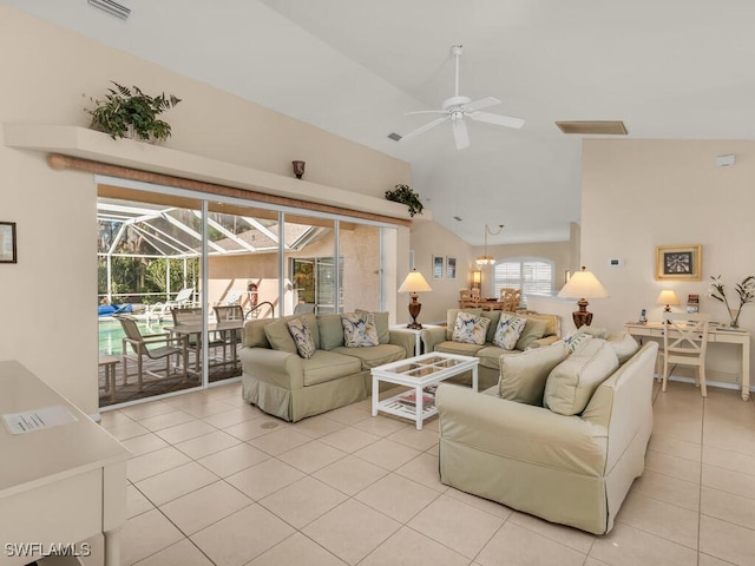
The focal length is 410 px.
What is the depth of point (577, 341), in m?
3.29
